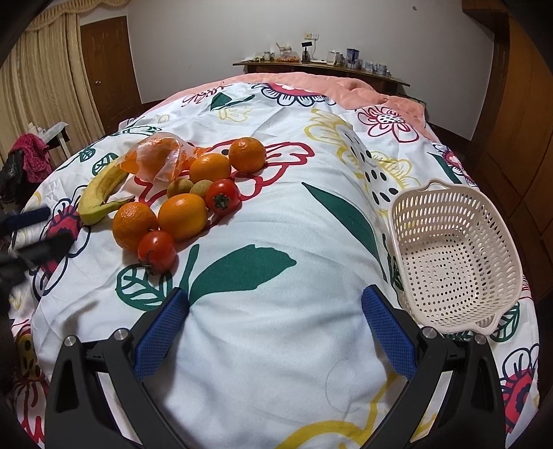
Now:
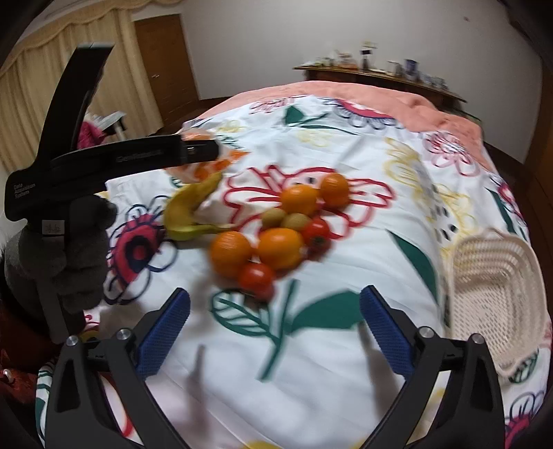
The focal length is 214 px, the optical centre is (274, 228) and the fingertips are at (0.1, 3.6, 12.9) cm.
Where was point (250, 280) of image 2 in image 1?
[147, 249]
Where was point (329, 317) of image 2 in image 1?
[229, 279]
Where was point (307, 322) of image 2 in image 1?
[205, 287]
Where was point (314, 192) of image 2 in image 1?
[224, 160]
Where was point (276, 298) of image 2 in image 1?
[177, 266]
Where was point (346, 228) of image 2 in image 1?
[257, 188]
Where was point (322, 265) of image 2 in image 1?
[227, 226]
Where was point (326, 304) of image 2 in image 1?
[226, 264]
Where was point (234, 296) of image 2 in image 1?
[138, 271]
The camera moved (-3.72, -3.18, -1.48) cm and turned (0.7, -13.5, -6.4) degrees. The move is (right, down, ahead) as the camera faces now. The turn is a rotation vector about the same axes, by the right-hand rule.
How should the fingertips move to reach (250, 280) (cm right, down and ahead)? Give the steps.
Same point in image 1: (147, 249)
Lens distortion: too large to triangulate
Estimated depth ≈ 15.6 cm
Right of the camera = (x - centre x) * depth / focal length = (250 - 274) * 15.6 / 214 = -1.7 cm
Down from the camera = (y - centre y) * depth / focal length = (280 - 228) * 15.6 / 214 = 3.8 cm
Offset = (right, down, depth) - fingertips = (-1.7, 3.8, 15.6) - (0.1, 3.6, 12.9) = (-1.8, 0.2, 2.7) cm
Between the fingers? no
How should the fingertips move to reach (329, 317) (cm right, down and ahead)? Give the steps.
Same point in image 1: (229, 279)
Lens distortion: too large to triangulate
Estimated depth ≈ 12.7 cm
Right of the camera ≈ 3.6 cm
Down from the camera ≈ 5.8 cm
Offset = (right, down, depth) - fingertips = (3.6, 5.8, 12.7) - (0.1, 3.6, 12.9) = (3.5, 2.2, -0.2) cm
Between the fingers? no
